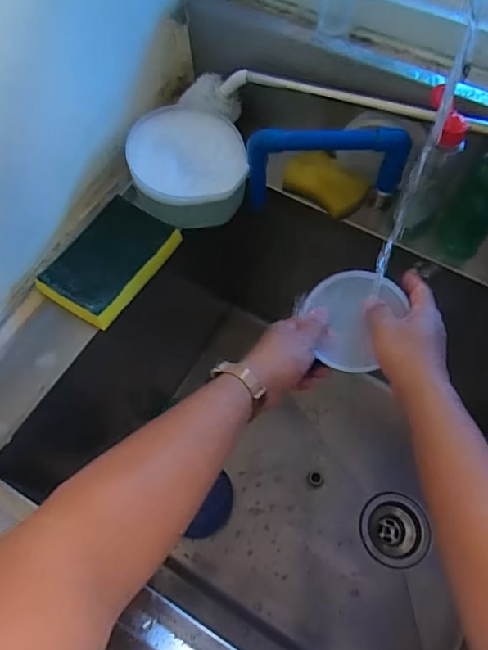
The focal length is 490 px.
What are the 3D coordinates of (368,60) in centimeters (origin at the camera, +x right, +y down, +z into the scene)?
(13.8, -29.2, 53.3)

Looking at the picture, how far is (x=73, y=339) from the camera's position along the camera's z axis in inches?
21.45

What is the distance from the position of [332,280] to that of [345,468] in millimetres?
468

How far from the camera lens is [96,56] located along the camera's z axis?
1.811ft

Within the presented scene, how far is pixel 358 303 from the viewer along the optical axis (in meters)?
0.503

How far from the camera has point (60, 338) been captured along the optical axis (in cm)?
54.7

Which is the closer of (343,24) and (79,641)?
(79,641)

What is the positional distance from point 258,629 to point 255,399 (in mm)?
494

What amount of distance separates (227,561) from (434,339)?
0.544 meters

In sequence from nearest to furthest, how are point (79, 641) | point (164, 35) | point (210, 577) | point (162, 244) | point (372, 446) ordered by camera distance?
point (79, 641), point (162, 244), point (164, 35), point (210, 577), point (372, 446)

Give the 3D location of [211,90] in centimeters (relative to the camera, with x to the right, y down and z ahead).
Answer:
(-4.2, -30.2, 62.2)

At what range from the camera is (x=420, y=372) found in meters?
0.416

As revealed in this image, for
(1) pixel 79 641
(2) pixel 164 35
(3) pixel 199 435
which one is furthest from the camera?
(2) pixel 164 35

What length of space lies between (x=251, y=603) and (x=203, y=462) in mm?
513

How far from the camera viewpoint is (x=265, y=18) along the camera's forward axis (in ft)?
1.889

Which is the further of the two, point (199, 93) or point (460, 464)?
point (199, 93)

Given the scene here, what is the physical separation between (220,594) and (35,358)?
48.3 centimetres

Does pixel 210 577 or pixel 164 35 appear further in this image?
pixel 210 577

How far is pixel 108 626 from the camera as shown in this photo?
259 millimetres

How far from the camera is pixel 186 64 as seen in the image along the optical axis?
2.245 ft

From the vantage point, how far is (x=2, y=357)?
0.543m

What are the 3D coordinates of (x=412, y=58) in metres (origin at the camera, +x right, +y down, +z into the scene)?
(0.201, -0.318, 0.575)

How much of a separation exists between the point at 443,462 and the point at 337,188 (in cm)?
37.1
